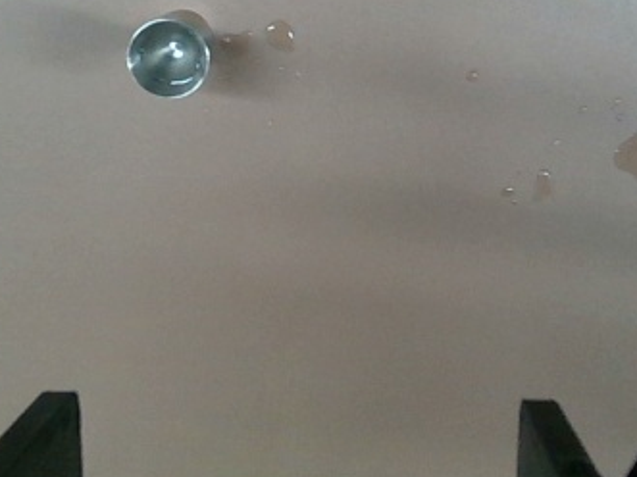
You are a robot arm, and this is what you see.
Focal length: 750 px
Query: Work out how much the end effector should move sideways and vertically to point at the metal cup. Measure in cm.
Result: Move 9.5 cm left and 10.0 cm up to align with the metal cup.
